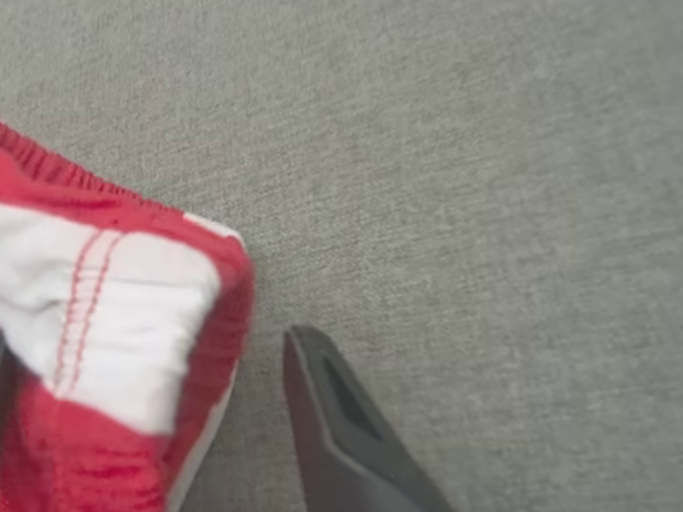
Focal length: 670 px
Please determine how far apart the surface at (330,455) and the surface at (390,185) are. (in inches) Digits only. 2.9
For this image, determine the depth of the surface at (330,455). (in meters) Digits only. 0.086
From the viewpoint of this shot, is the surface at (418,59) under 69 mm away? No
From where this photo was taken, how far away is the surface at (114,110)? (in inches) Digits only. 7.3
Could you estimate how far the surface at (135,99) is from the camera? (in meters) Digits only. 0.186
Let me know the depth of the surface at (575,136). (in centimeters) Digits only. 14.0
